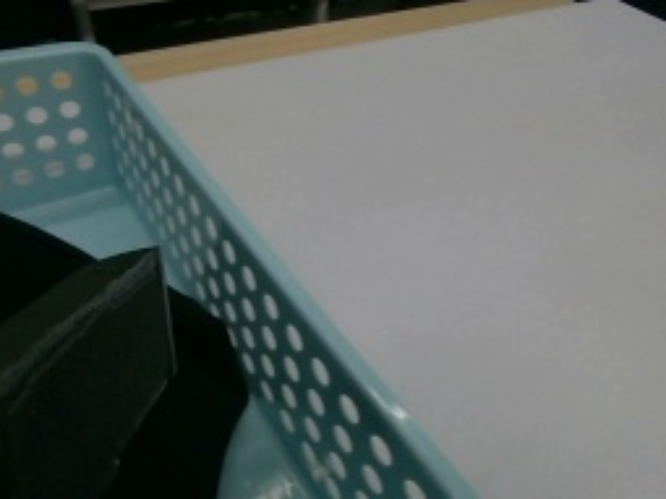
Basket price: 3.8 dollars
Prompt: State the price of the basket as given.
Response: The basket costs 3.8 dollars.

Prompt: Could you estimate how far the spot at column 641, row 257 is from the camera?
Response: 0.333 metres

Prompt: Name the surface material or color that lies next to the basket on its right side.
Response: A plain white surface

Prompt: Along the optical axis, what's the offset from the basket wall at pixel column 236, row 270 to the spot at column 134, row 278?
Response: -0.130 metres

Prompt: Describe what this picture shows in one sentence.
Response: A light blue plastic basket with rows of holes sits beside a plain white surface with a light wooden edge, with dark gripper parts reaching in at the lower left.

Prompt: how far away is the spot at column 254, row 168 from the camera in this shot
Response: 0.380 metres

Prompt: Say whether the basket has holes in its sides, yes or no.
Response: Yes, it does.

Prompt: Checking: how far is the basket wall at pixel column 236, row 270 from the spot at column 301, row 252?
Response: 0.117 metres

